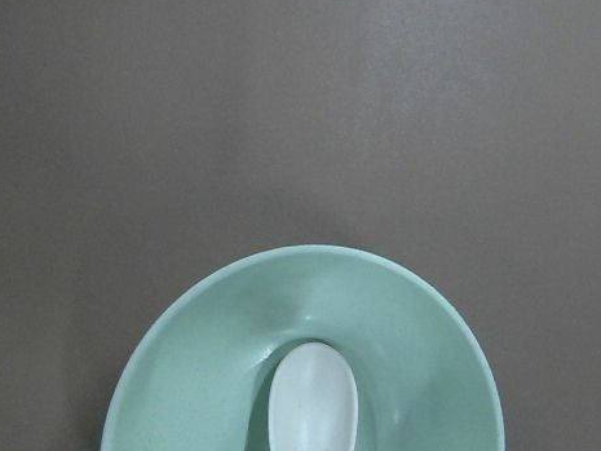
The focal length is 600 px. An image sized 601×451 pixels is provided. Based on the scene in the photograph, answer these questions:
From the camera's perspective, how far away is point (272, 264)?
204mm

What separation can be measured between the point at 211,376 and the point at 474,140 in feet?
0.538

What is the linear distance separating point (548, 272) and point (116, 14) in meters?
0.230

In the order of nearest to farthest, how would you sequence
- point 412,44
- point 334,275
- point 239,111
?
point 334,275 < point 239,111 < point 412,44

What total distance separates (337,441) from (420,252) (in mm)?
91

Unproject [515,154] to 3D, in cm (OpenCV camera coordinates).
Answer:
(10.6, -3.5, 29.1)

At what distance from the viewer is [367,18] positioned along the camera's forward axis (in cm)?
28.4

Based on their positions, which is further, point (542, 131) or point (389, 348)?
point (542, 131)

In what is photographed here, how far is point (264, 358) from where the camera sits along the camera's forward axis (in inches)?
9.67

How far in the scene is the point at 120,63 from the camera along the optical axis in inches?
10.15

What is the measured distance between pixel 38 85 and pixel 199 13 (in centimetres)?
7.4

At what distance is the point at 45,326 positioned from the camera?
0.238m

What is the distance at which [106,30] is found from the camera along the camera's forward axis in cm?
25.8

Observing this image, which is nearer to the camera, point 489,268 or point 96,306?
point 96,306

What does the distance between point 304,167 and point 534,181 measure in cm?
11.6

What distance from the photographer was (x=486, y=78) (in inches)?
11.55

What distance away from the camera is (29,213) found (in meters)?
0.242

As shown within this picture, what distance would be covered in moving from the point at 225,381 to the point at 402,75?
161 millimetres

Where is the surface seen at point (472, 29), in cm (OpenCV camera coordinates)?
(8.6, -9.8, 29.6)

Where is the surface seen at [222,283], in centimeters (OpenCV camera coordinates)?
(-2.5, 1.9, 20.1)

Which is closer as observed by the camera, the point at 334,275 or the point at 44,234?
the point at 334,275

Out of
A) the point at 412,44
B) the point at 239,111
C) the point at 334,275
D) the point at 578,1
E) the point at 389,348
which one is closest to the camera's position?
the point at 334,275

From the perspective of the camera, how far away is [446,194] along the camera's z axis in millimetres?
280
